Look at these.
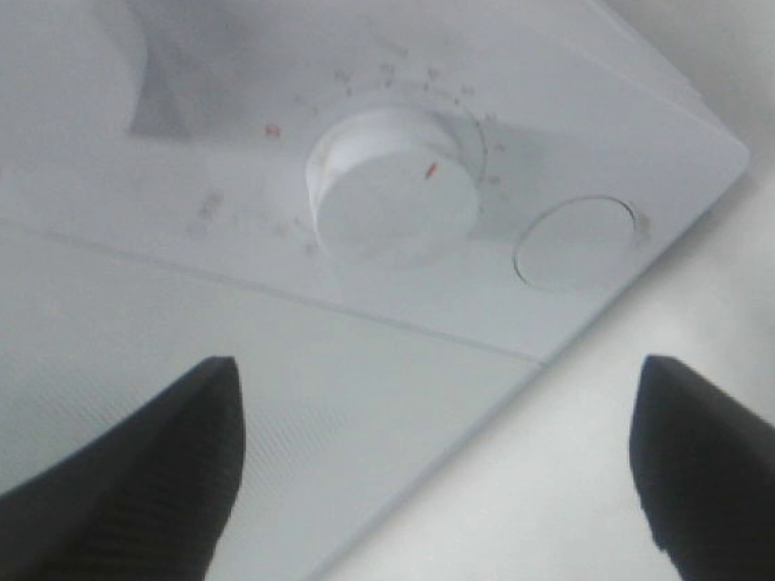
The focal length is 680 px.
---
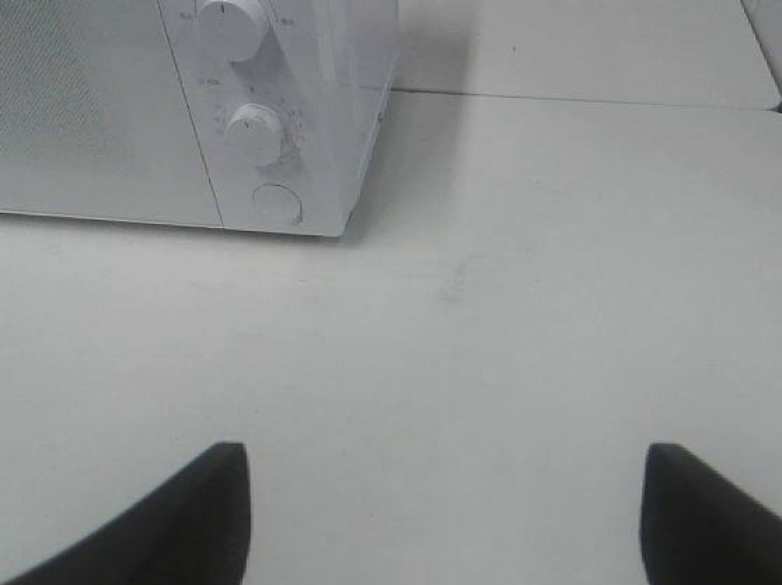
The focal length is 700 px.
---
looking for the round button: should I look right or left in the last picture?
left
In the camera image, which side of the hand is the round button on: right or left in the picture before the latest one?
right
